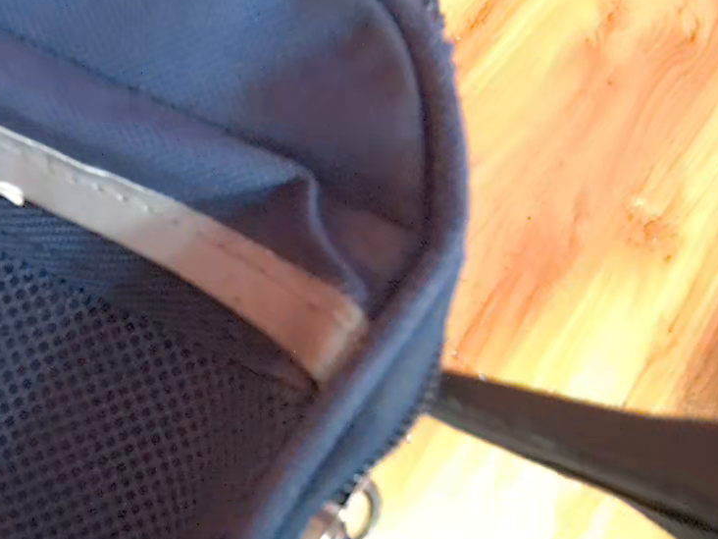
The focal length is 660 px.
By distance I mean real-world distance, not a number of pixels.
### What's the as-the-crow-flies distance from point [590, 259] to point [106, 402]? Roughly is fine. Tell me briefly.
The 3D distance between point [590, 259] and point [106, 402] comes to 0.32 m.

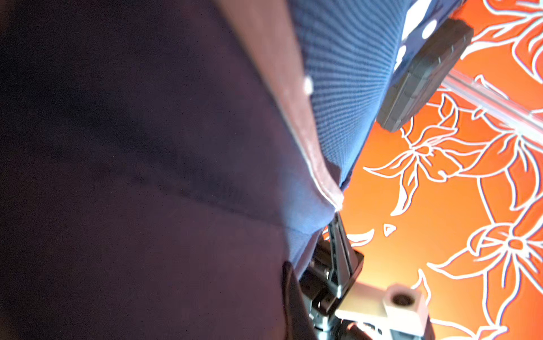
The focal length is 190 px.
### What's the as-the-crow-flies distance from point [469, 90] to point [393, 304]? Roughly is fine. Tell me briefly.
The 3D distance between point [469, 90] and point [393, 304] comes to 0.68 m.

